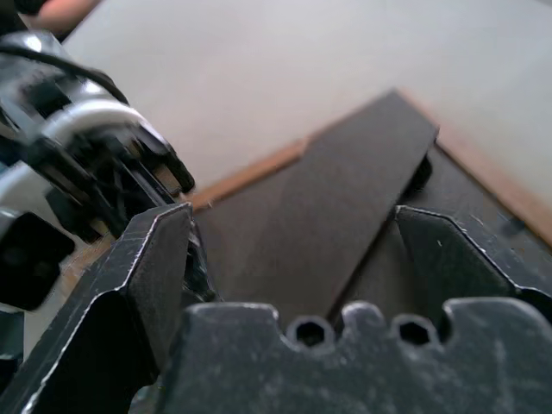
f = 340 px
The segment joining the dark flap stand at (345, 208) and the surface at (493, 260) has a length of 6.2 cm.
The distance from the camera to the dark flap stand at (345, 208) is 12.5 cm.
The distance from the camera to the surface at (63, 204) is 15.1 cm.
